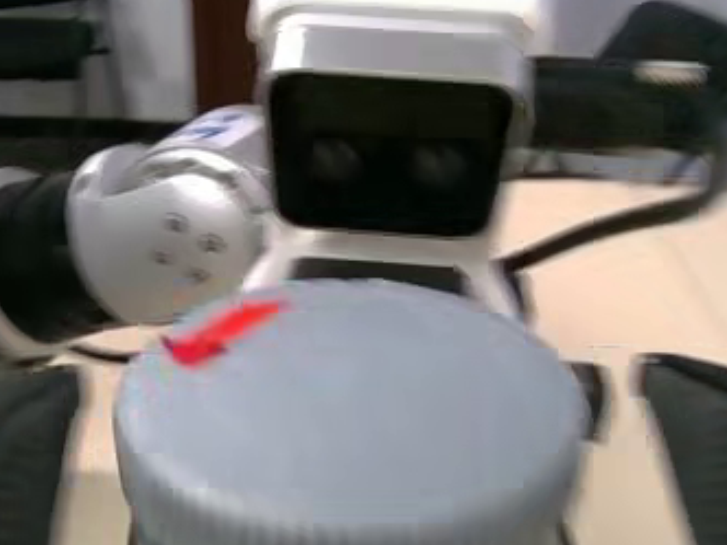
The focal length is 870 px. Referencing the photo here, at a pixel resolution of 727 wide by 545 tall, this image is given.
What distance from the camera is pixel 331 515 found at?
67 millimetres

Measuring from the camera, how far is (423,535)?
0.067 m

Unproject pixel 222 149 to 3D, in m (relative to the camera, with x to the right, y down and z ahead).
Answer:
(-0.043, -0.037, 0.261)

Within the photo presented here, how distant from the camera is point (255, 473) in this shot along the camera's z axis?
7.0 centimetres

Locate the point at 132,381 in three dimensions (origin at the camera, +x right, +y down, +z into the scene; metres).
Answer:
(-0.023, 0.011, 0.083)

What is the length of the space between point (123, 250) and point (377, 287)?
184 mm

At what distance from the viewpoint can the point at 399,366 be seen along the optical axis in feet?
0.274

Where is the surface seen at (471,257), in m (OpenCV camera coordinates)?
(0.020, -0.003, 0.166)

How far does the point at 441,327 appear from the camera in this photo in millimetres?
91

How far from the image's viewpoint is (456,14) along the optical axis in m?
0.139

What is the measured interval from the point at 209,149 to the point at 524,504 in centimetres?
20.5

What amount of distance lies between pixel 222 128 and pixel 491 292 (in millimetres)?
146

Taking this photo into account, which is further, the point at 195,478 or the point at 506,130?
the point at 506,130

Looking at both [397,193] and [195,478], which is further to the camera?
[397,193]

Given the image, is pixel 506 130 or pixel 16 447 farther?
pixel 506 130

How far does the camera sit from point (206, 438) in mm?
74

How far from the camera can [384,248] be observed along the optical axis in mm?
164

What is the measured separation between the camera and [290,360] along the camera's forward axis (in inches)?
3.29

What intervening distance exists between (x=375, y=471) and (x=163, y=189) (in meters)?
0.201

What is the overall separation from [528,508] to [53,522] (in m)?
0.047
